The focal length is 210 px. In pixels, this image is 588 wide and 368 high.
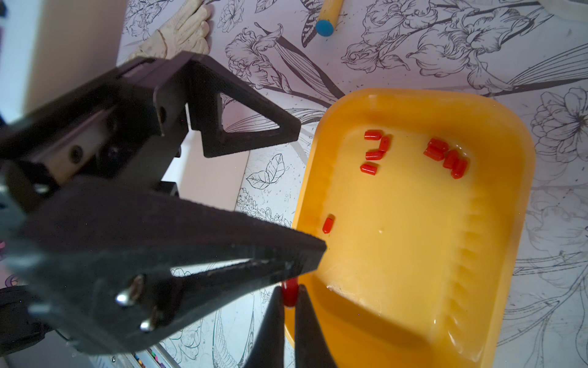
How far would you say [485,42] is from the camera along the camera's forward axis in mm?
220

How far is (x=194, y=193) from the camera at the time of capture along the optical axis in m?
0.24

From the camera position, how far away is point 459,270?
0.20 meters

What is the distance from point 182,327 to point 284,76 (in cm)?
30.6

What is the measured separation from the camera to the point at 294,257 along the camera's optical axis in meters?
0.08

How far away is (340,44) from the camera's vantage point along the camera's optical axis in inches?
11.11

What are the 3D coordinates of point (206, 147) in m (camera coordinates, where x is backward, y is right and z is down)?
(-0.160, -0.063, -0.023)

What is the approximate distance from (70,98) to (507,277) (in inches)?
10.12

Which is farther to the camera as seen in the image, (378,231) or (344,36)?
(344,36)

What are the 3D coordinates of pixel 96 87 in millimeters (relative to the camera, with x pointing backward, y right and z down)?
(-83, -77, -34)

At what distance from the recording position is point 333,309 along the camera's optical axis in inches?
9.54

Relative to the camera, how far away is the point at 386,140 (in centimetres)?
23.8

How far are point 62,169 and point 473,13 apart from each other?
1.178 feet

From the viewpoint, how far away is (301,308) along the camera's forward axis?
0.252 ft

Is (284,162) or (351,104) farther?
(284,162)

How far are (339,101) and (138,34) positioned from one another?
1.739 feet

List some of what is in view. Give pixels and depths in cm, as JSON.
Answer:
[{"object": "yellow tray", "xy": [524, 179], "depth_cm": 14.6}]
